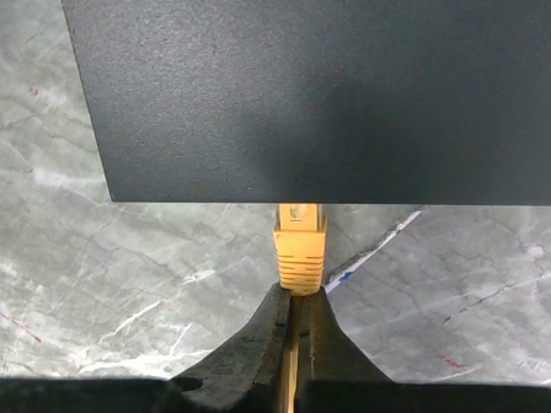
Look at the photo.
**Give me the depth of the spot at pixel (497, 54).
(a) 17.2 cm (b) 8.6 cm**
(b)

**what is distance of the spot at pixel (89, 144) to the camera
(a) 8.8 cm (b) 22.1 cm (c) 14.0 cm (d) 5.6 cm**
(c)

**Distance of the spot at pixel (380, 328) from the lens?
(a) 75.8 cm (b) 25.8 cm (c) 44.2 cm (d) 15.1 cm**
(d)

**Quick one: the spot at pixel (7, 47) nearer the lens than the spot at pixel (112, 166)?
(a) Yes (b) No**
(b)

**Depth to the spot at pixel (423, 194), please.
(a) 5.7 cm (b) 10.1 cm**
(b)

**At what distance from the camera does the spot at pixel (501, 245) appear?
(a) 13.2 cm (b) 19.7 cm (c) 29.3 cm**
(a)

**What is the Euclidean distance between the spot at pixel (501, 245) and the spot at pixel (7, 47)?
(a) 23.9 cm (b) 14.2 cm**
(b)

